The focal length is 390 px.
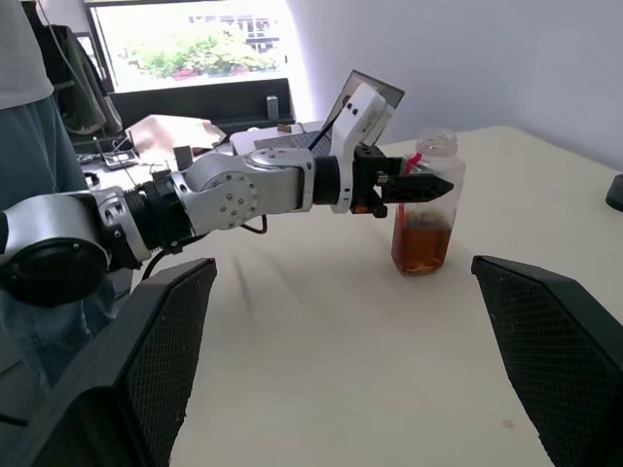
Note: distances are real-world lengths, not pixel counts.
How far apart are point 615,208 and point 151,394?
630 millimetres

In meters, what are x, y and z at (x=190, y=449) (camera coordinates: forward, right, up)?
(0.272, -0.083, -0.154)

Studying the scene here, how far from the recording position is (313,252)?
45.9cm

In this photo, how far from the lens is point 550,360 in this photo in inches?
2.82

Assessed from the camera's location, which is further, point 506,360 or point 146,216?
point 146,216

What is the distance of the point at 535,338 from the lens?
0.076 meters

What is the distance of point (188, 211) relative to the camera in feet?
1.034

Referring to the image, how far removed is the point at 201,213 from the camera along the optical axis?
1.050 feet

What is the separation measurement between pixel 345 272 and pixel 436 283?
97 mm

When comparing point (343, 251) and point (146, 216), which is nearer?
point (146, 216)

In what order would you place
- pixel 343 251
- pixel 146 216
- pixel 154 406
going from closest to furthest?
pixel 154 406
pixel 146 216
pixel 343 251

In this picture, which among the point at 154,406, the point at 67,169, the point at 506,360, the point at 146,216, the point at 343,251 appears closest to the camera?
the point at 154,406

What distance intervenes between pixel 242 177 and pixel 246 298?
140 millimetres

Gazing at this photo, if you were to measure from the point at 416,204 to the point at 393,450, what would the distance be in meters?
0.214

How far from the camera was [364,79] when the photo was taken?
90.0 centimetres

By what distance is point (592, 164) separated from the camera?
2.029 feet

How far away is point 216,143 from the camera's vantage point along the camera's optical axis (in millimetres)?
1523

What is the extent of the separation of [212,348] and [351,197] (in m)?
0.189

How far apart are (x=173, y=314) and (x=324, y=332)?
0.298m

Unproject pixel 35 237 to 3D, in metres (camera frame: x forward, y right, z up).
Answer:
(0.262, -0.187, -0.002)

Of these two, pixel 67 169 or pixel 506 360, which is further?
pixel 67 169

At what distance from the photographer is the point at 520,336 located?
3.22 inches

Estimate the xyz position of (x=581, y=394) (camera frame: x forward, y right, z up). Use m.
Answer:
(0.064, 0.047, -0.027)
